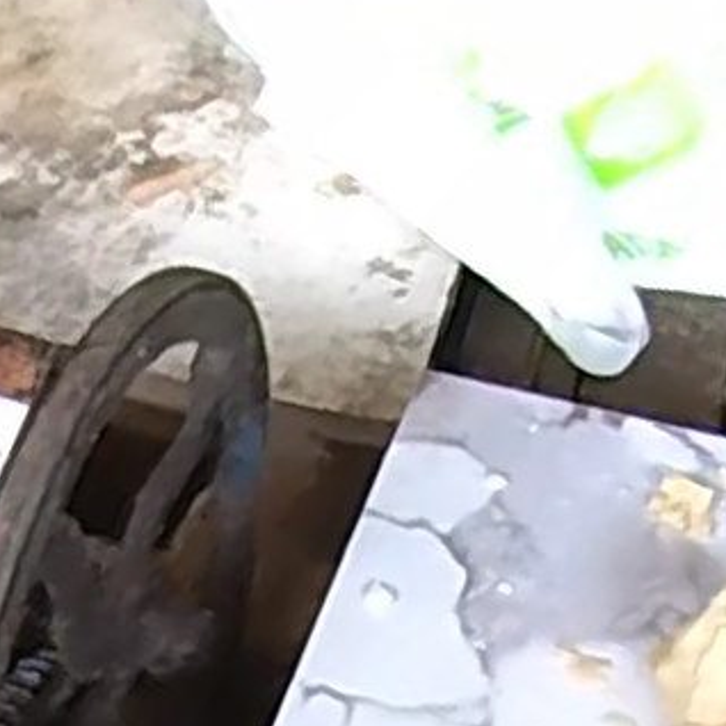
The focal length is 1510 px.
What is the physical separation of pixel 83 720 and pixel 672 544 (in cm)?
23.7

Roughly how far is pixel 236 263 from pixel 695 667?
0.595m

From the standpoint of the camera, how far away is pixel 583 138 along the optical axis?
1.046 meters

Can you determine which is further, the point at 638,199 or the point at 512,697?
the point at 638,199

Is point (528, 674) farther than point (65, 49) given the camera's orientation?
No

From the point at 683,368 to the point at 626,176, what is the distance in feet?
0.760

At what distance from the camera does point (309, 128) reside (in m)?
1.115

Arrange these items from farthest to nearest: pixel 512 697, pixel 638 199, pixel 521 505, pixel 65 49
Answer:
pixel 65 49, pixel 638 199, pixel 521 505, pixel 512 697

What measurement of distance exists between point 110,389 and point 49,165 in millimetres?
665

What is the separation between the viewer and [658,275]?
992 mm

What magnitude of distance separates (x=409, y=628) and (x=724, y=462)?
162mm

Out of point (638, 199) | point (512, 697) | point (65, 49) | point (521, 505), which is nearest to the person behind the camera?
point (512, 697)

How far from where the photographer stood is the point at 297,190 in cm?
109.5

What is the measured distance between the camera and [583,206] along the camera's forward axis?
1.055 meters

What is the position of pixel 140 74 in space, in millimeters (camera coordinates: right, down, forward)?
(-165, -213, 1183)

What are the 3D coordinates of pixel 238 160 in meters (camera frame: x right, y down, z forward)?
(-0.088, -0.143, 1.122)

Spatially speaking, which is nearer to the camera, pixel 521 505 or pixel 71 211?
pixel 521 505

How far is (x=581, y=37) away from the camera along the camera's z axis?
3.397 ft

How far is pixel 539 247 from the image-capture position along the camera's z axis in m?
1.067

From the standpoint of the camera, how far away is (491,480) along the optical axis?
0.620m

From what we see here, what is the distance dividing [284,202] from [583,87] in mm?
221

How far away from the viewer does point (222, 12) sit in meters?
1.112

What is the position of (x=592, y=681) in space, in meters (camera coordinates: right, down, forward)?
(0.084, 0.117, 0.545)
